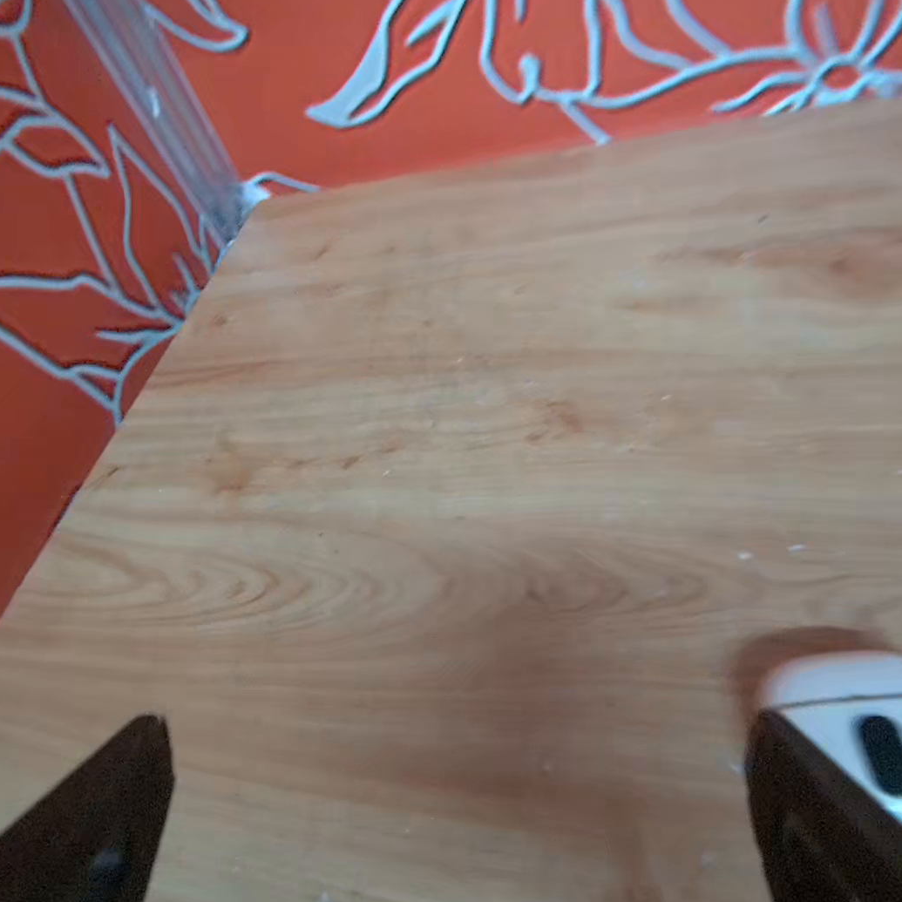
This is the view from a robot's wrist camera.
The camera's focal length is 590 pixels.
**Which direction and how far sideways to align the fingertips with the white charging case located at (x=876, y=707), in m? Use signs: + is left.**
-0.123

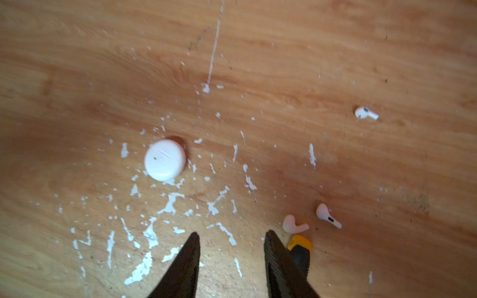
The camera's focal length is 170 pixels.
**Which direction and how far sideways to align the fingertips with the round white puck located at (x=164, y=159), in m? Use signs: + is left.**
0.080

